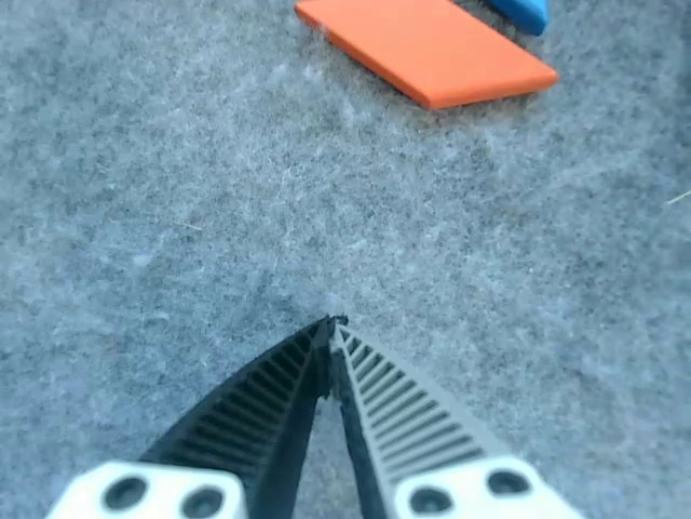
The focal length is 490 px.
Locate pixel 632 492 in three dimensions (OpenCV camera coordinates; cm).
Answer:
(7.4, 6.0, 12.6)

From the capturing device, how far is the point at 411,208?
139 mm

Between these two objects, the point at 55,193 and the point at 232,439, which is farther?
the point at 55,193

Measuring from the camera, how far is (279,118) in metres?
0.144

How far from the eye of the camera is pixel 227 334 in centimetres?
14.1

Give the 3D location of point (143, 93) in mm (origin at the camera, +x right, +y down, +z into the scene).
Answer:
(-62, -51, 149)

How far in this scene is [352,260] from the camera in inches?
5.47

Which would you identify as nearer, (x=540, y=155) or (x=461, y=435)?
(x=461, y=435)

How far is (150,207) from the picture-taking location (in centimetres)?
14.6

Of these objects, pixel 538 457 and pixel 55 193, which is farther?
pixel 55 193

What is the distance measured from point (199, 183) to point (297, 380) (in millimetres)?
71

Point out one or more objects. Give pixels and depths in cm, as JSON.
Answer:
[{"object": "orange parallelogram", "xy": [425, 49], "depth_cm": 13.3}]

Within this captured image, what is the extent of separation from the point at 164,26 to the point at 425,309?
117mm

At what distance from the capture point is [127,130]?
0.149 m

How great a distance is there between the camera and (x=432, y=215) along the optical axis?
138 mm

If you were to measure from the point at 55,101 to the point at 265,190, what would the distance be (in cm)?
7.3

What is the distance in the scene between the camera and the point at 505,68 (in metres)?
0.130

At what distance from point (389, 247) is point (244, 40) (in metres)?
0.076
